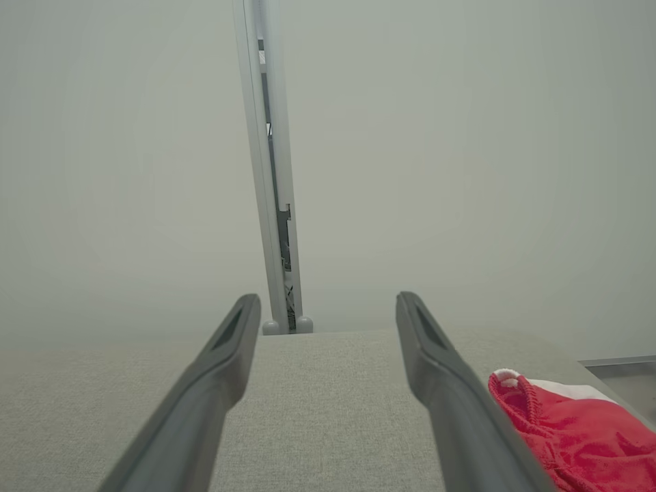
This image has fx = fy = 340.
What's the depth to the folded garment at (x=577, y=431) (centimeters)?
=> 23.9 centimeters
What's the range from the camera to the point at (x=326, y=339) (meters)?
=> 0.448 meters
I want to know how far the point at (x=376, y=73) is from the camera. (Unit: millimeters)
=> 639 millimeters
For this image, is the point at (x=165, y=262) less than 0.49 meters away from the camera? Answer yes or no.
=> no
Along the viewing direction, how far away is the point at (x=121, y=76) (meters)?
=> 0.615 meters
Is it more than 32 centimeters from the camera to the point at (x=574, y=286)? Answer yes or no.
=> yes
